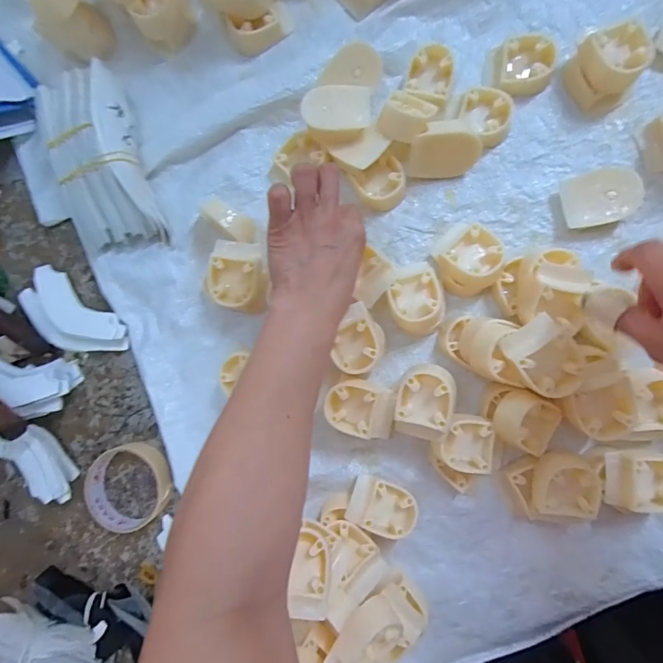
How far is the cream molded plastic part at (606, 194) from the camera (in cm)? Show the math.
Opposite edges: (560, 206), (644, 185)
Actual size: about 7.9 cm
Size in pixels = sqrt((644 - 560)^2 + (206 - 185)^2) = 87 px
Focal length: about 400 px
Distance from the camera = focal length * actual size / size in pixels = 400 * 7.9 / 87 = 36.3 cm
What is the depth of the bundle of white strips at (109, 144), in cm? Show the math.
Opposite edges: (71, 69), (124, 244)
Actual size: about 18.8 cm
Size in pixels = sqrt((124 - 71)^2 + (244 - 69)^2) = 183 px
Distance from the camera = focal length * actual size / size in pixels = 400 * 18.8 / 183 = 41.1 cm
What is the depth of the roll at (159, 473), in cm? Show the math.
Opposite edges: (128, 443), (128, 533)
Actual size: about 9.4 cm
Size in pixels = 533 - 443 = 90 px
Distance from the camera = focal length * actual size / size in pixels = 400 * 9.4 / 90 = 41.8 cm
